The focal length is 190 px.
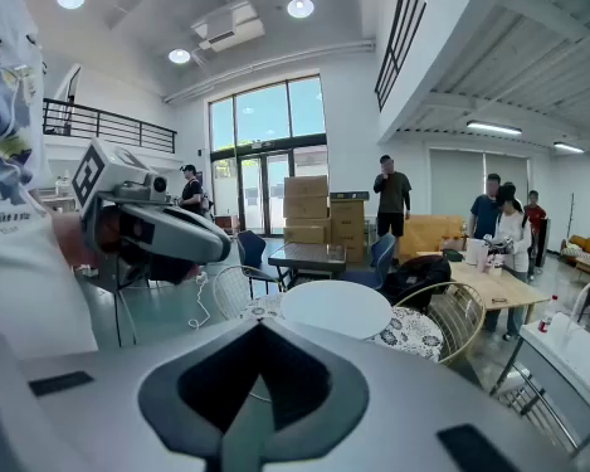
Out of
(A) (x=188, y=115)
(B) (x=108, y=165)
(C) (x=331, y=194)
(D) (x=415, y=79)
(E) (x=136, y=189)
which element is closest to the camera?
(B) (x=108, y=165)

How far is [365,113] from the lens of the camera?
3.924 metres

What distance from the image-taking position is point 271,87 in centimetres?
438.6

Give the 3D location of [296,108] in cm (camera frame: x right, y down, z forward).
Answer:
(11.4, -332.7, 444.2)

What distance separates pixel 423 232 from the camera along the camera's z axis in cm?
396.2

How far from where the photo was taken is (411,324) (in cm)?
90.0

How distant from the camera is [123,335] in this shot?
1.341m

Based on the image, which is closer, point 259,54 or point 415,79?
point 415,79

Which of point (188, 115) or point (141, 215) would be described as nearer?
point (141, 215)

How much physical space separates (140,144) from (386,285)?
244.35 inches

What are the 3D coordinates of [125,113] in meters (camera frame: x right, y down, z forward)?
(-4.299, -3.222, 3.206)

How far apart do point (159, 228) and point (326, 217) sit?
10.852 feet

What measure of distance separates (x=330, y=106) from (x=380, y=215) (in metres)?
2.933

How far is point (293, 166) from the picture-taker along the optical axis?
4895mm

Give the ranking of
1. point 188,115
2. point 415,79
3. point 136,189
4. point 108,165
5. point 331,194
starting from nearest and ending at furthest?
point 108,165
point 136,189
point 415,79
point 331,194
point 188,115

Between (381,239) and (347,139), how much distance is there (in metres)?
3.425

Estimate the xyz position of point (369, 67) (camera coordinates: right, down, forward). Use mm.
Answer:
(1903, -3944, 3539)

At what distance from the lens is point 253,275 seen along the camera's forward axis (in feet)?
5.790

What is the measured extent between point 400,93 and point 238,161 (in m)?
4.359

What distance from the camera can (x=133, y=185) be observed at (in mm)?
153

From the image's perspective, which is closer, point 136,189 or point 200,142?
point 136,189

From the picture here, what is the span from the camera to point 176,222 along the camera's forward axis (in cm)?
15.0

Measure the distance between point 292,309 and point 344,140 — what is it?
4.394 metres
